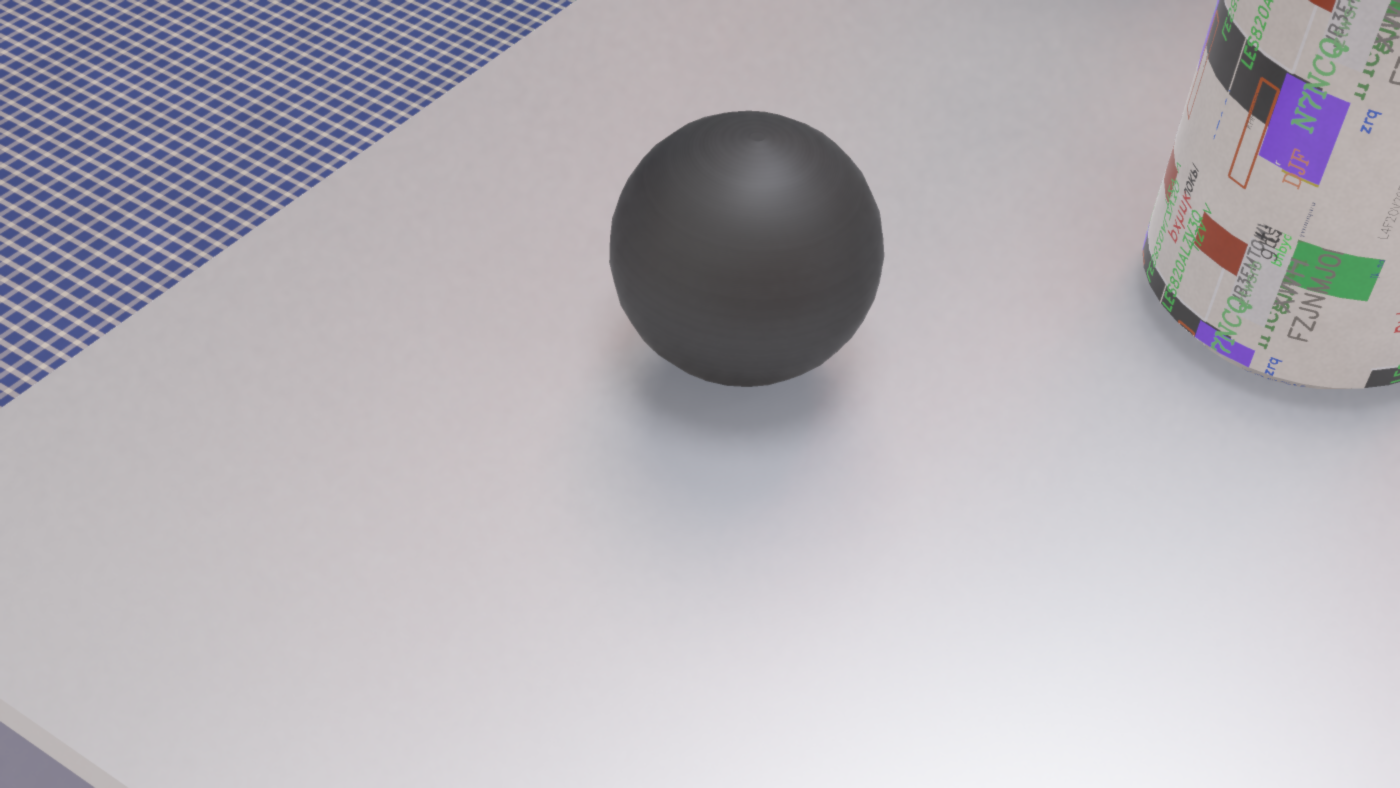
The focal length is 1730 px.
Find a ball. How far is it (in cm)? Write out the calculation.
Location: (746, 248)
Opposite edges: (746, 111), (746, 386)
Size in the image = 386 − 111 = 275 px
Physical size ≈ 4.6 cm
Distance from the camera = focal length × physical size / size in the image = 1730 × 4.6 / 275 = 28.9 cm
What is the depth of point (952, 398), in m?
0.313
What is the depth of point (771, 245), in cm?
27.8
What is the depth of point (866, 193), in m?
0.292
